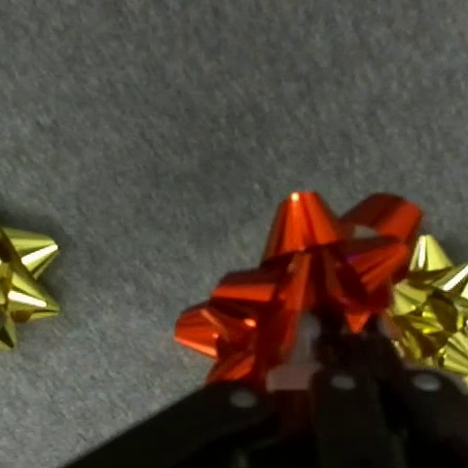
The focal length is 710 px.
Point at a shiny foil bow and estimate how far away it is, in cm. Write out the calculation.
Pixel: (293, 282)
Opposite edges: (264, 251), (356, 333)
Size in the image = sqrt((356 - 264)**2 + (333 - 251)**2) = 123 px
Physical size ~ 2.9 cm
Depth = focal length * physical size / size in the image = 710 * 2.9 / 123 = 16.7 cm
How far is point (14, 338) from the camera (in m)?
0.270
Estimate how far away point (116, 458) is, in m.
0.103
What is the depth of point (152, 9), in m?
0.218
